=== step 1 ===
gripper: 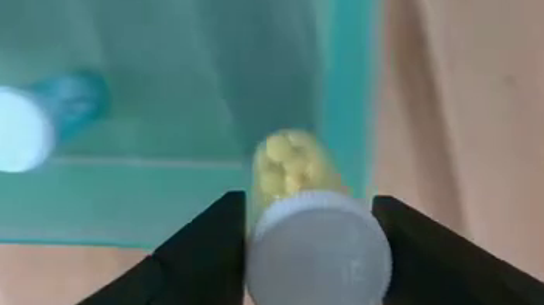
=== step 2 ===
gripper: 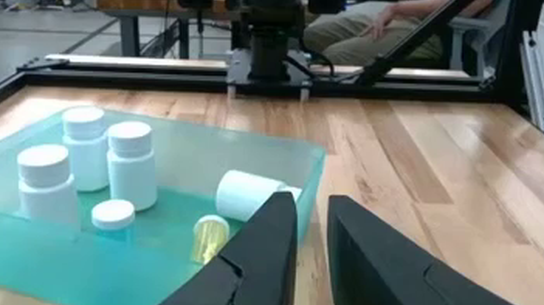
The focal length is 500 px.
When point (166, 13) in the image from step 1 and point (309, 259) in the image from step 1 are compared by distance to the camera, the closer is point (309, 259) in the image from step 1.
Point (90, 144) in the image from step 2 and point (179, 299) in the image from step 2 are 42.1cm apart.
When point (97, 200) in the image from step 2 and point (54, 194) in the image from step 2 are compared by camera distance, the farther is point (97, 200) in the image from step 2.
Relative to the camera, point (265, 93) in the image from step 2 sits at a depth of 76.0cm.
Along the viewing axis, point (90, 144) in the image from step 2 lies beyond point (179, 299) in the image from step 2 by 39.1cm.
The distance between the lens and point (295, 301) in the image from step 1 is 8.8cm.
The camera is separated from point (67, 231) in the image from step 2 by 31.0cm.
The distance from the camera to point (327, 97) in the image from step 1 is 21.5cm.
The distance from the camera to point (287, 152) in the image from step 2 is 44.3cm.
